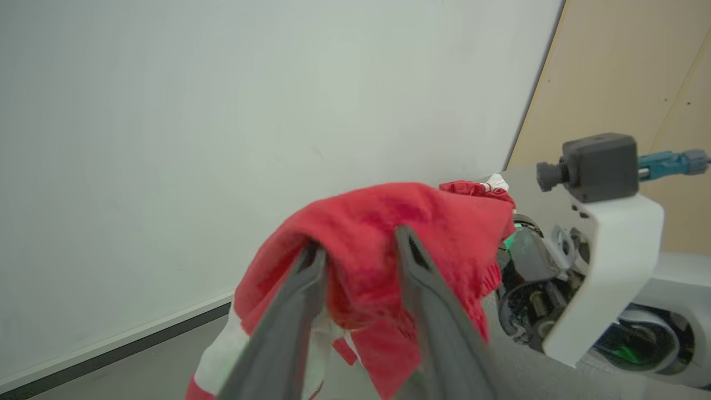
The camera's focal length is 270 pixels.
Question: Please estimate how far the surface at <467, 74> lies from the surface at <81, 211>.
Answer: 117.5 centimetres

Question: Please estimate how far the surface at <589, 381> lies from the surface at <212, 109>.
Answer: 76.1 centimetres

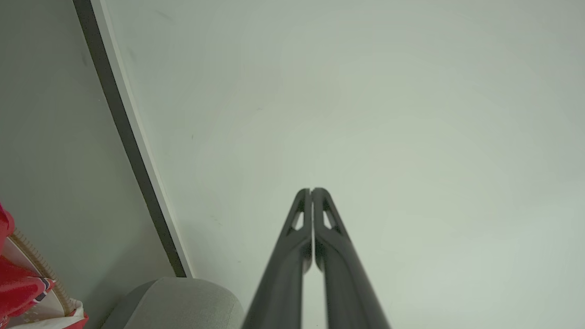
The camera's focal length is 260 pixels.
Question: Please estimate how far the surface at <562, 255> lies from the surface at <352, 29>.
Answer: 102.8 centimetres

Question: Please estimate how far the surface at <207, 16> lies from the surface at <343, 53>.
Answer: 30.1 centimetres

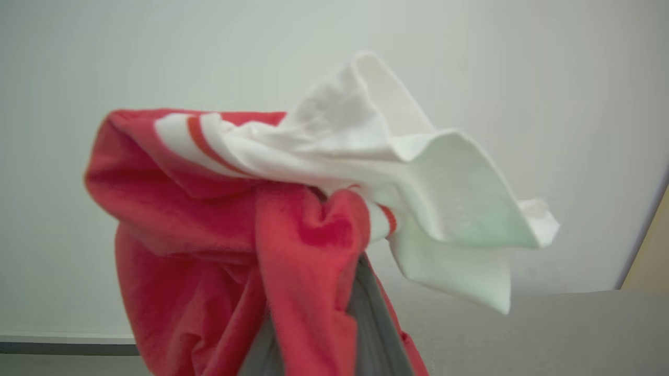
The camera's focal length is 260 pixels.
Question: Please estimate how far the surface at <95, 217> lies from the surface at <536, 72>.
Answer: 109.3 centimetres

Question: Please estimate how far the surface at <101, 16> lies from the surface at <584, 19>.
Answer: 106.0 centimetres

